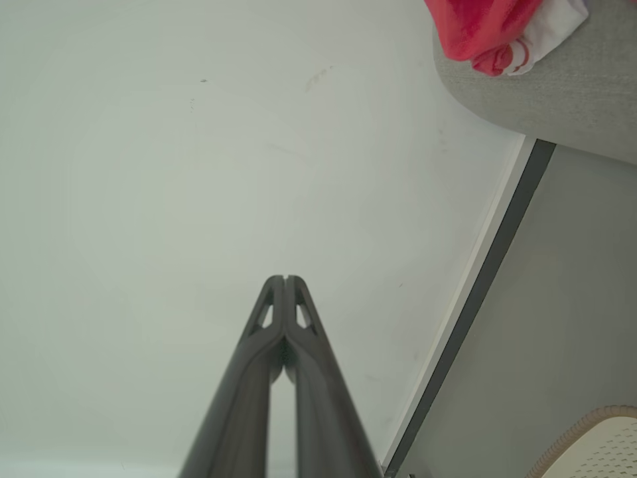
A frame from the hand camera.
**Tell me the distance from the viewpoint to point (143,341).**
Around 0.662m.

**What's the range from the camera to point (127,428)?**
Around 0.768m.

**Determine whether point (131,398) or point (592,245) is closer to the camera.**
Point (592,245).

**Which is the more faraway one, point (95,194) or point (602,29)?**
Point (95,194).

**Estimate the distance from the camera to point (401,255).**
Around 0.653m.

